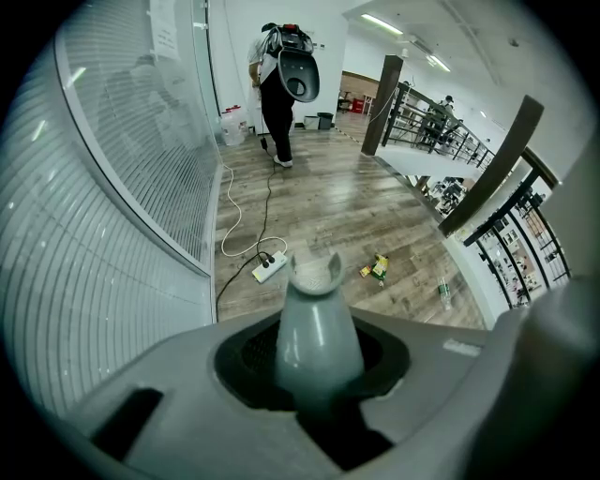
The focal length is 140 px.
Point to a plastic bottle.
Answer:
[444, 293]

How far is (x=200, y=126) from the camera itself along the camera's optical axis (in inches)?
31.52

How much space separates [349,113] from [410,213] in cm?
481.1

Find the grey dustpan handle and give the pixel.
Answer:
(315, 328)

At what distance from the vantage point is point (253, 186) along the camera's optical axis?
1.202 meters

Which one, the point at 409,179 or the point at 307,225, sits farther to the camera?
the point at 409,179

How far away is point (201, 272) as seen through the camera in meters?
0.630

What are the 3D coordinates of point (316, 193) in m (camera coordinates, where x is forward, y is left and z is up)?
(1.165, -0.107, 0.381)

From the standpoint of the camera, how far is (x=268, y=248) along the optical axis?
85.7 centimetres

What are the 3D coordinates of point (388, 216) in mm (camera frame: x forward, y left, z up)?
(1064, -703, 185)

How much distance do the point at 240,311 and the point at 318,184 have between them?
115.5 cm

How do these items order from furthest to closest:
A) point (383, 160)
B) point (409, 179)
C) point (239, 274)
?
point (409, 179), point (383, 160), point (239, 274)

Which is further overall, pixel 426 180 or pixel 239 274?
pixel 426 180

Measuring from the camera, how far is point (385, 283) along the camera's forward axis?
754 mm

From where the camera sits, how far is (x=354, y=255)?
0.855 m

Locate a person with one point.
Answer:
(277, 85)

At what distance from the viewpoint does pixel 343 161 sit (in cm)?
153.8

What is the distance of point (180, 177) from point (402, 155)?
2.804 m

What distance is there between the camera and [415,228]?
3.311 feet

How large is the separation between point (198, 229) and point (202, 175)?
0.453m
